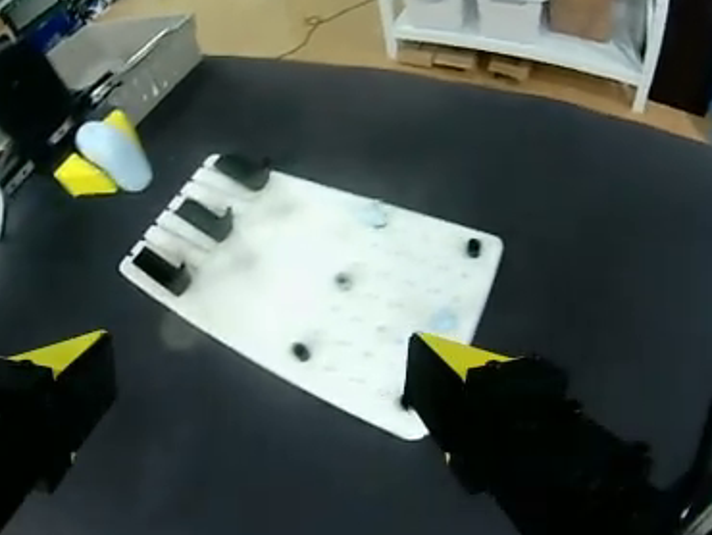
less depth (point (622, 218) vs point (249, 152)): point (622, 218)
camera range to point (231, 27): 214.5 centimeters
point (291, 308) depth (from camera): 29.8 centimeters
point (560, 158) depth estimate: 33.7 centimeters
